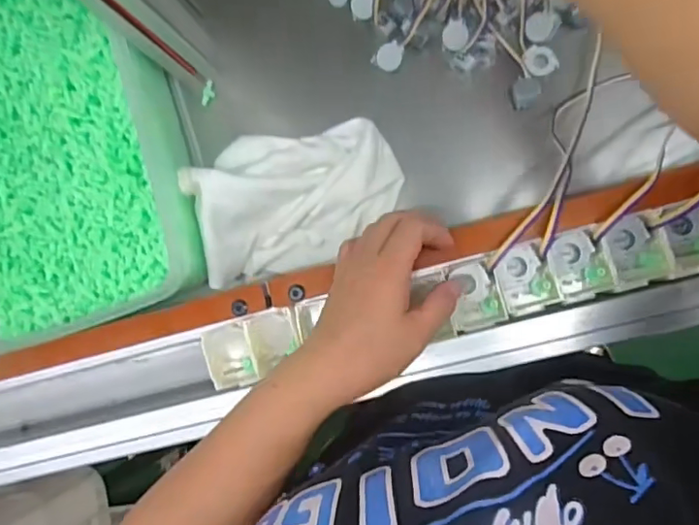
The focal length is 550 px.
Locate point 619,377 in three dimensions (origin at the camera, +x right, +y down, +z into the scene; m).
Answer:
(0.275, 0.116, 0.564)

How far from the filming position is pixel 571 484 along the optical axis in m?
0.233

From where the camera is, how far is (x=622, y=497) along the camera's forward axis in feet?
0.708

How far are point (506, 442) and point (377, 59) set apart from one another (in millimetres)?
380

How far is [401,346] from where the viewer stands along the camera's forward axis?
322 mm

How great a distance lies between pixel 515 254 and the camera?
37.0 centimetres

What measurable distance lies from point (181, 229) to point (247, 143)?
0.107 metres

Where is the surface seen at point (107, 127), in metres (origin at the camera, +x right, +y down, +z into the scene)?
(-0.228, -0.127, 0.513)

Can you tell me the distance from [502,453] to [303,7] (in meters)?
0.801

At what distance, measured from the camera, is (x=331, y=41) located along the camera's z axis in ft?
2.969

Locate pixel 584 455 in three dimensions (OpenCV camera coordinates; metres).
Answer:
(0.102, 0.084, 0.242)

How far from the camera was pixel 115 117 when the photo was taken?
20.06 inches

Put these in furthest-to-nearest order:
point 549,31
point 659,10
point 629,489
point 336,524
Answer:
1. point 549,31
2. point 659,10
3. point 336,524
4. point 629,489

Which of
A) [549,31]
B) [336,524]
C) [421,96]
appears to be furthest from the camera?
[421,96]

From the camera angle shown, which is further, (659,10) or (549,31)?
(549,31)

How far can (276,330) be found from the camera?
401 millimetres

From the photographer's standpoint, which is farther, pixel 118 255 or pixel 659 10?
pixel 118 255

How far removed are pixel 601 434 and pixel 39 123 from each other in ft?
1.840

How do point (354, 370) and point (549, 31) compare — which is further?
point (549, 31)

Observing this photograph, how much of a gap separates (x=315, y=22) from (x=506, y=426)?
0.790 metres

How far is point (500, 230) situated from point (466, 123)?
0.602 meters

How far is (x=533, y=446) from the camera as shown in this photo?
0.257 m

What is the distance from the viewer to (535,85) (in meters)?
0.488
